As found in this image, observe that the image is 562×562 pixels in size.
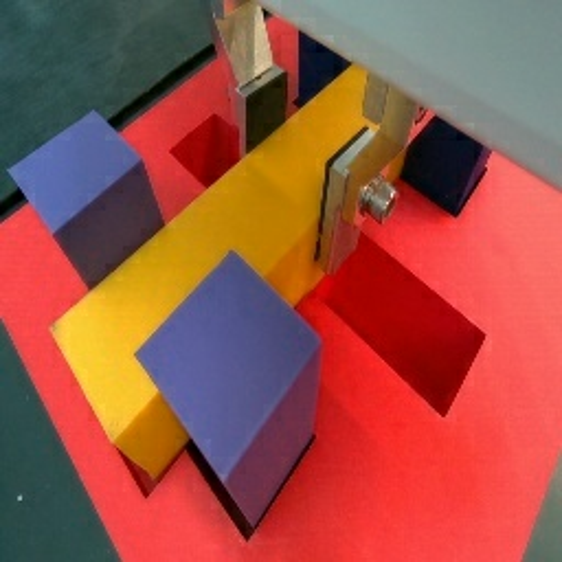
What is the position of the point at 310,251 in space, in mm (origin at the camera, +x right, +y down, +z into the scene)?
(13, -9, 128)

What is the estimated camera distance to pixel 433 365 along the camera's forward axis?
16.4 cm

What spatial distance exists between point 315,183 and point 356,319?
0.268 feet

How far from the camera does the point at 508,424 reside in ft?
0.390

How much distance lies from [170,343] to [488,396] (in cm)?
11.3

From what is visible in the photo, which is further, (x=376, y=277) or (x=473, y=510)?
(x=376, y=277)

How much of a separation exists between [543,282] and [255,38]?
0.137m

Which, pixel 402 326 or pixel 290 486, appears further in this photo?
pixel 402 326

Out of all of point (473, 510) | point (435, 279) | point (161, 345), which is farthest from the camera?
point (435, 279)

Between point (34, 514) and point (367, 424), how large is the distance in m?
0.160

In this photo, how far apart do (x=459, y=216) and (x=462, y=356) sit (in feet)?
0.161

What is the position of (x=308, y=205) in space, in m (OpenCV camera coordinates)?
(0.012, -0.021, 0.125)

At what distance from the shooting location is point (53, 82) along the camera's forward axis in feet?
0.863

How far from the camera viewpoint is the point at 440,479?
0.112 metres

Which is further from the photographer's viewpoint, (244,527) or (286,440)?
(244,527)

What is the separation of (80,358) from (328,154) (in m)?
0.101

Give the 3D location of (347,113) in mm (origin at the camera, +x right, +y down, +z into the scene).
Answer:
(31, -54, 145)

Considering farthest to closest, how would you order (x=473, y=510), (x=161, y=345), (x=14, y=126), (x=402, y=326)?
(x=14, y=126) > (x=402, y=326) > (x=473, y=510) > (x=161, y=345)

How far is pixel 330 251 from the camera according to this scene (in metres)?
0.125

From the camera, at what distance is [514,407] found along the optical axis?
12.1cm

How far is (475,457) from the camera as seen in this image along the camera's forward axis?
0.115m

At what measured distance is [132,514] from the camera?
0.112 metres

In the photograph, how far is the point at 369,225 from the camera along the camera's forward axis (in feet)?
0.524
